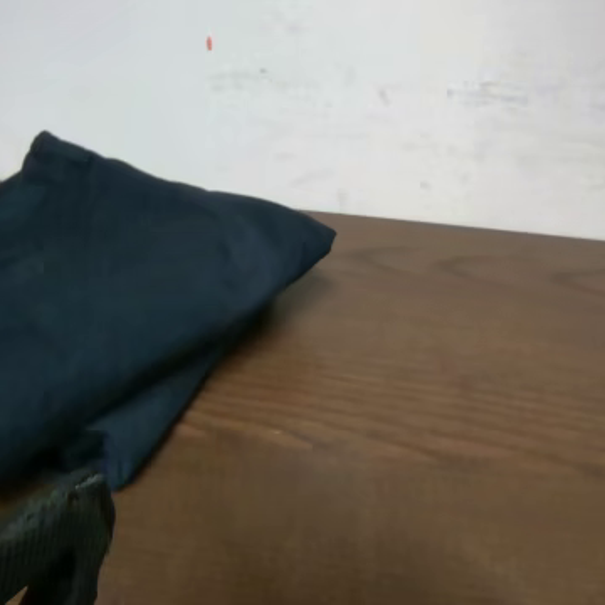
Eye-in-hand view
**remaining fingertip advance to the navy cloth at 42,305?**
17.5 centimetres

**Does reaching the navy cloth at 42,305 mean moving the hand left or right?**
Left

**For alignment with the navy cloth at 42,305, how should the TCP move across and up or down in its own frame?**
16.5 centimetres left; 4.9 centimetres down

